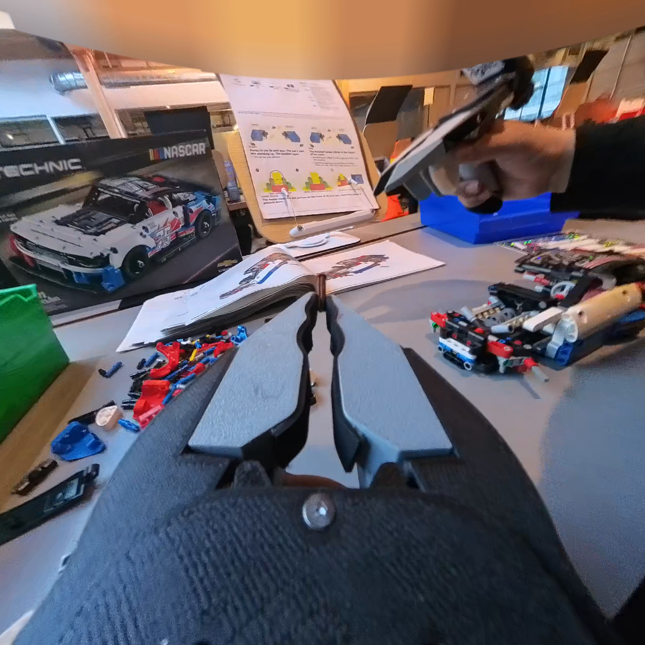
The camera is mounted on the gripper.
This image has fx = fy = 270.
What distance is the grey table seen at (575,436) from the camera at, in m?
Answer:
0.182 m
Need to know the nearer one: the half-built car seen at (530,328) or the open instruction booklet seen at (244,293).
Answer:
the half-built car
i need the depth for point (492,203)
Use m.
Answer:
0.327 m
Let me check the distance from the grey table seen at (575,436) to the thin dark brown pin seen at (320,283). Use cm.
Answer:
20.1 cm
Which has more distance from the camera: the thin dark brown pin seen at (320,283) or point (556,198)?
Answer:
point (556,198)
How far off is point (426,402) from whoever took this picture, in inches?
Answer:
3.0 in
